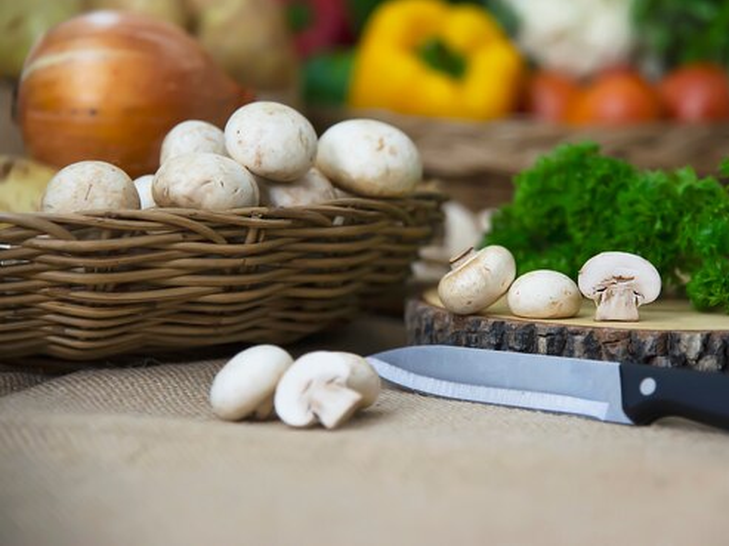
Can you tell how far the parsley bunch is from the camera?
About 72.1 centimeters.
I'd like the distance from the camera to the yellow bell pepper seen at column 435, row 61.
About 113.4 centimeters.
Based on this photo, what's the distance between the white mushroom seen at column 326, row 389 and the brown onion seen at column 117, row 89?
About 20.6 centimeters.
If I'm looking through this camera, how far away is the point at column 465, row 391?
About 66.1 centimeters.
Can you tell how far the white mushroom seen at column 326, row 389 is from the camera?
About 61.8 centimeters.
Find the distance between the brown onion and the camera.
About 75.9 centimeters.
depth of the wicker basket seen at column 648, row 147
About 102.1 centimeters.
